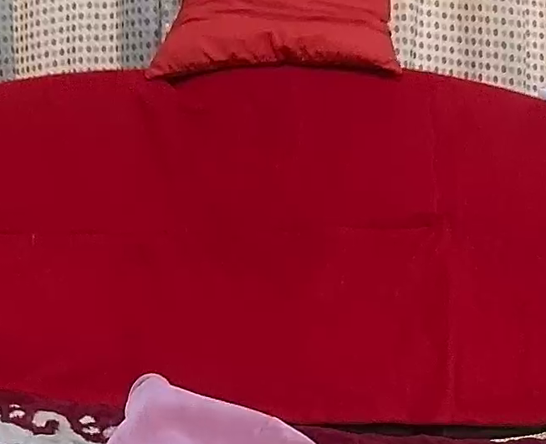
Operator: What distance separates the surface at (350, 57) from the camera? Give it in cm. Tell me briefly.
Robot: Depth: 78.3 centimetres.
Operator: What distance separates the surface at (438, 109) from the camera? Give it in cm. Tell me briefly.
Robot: Depth: 76.8 centimetres.
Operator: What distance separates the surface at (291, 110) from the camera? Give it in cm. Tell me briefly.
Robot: Depth: 77.2 centimetres.
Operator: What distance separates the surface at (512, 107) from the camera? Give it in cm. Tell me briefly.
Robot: Depth: 78.3 centimetres.
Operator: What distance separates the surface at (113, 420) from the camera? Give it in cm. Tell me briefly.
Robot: Depth: 56.6 centimetres.
